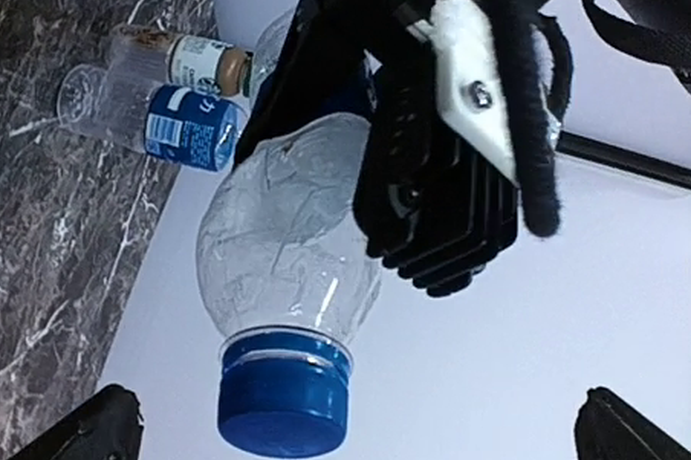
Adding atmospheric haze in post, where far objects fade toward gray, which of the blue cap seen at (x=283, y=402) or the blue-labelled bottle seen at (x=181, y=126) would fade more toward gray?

the blue-labelled bottle

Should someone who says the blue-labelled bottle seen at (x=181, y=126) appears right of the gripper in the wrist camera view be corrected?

yes

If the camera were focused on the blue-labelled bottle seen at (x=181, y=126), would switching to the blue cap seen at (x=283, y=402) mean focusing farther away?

no

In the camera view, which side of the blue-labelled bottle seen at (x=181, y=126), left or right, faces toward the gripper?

right

